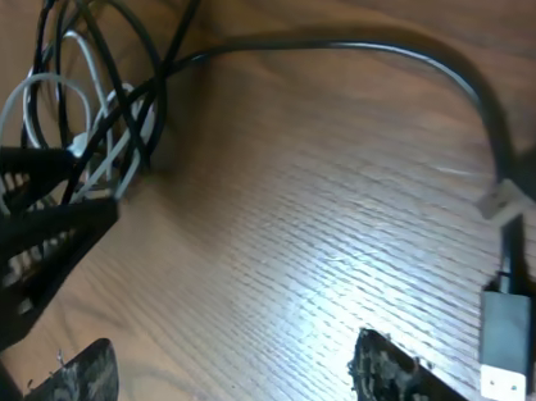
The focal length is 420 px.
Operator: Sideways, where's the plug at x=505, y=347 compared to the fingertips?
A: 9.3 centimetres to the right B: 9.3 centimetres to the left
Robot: A
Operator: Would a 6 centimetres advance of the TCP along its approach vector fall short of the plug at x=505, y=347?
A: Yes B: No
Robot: B
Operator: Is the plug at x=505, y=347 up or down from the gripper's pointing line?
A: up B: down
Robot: B
